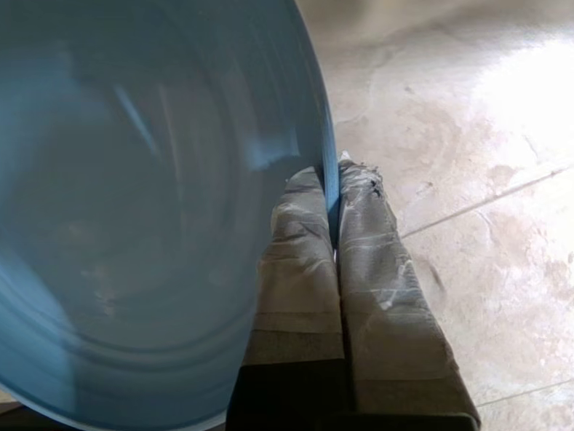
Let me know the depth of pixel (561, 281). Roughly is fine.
27 inches
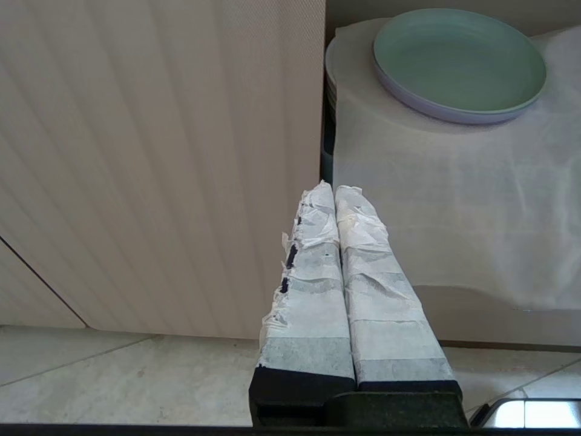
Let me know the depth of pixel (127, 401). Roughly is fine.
27 inches
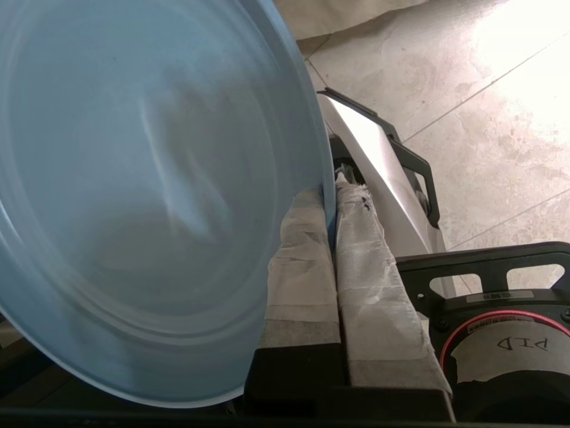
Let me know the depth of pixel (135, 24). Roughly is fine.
6 inches
